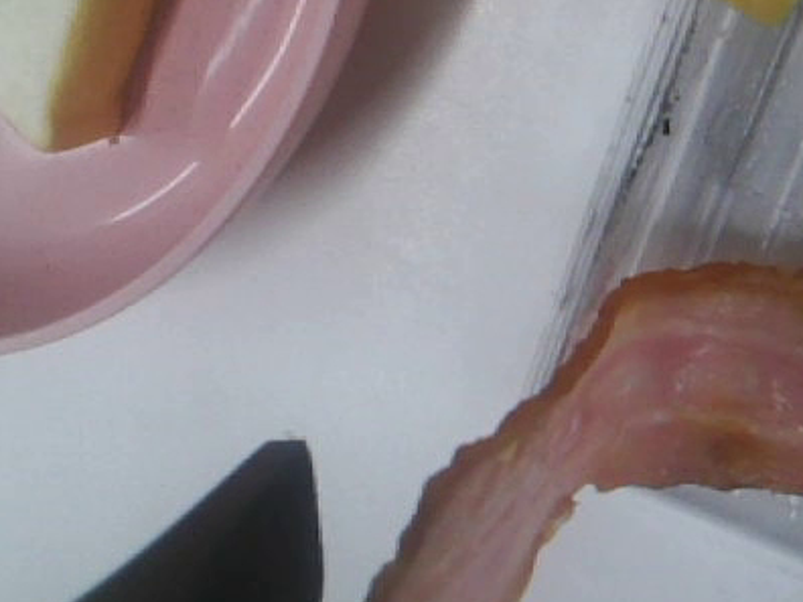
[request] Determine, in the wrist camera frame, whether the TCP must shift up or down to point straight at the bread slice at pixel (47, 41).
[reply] Up
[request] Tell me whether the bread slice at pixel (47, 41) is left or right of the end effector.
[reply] Left
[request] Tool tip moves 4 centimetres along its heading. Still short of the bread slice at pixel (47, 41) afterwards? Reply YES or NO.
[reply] YES
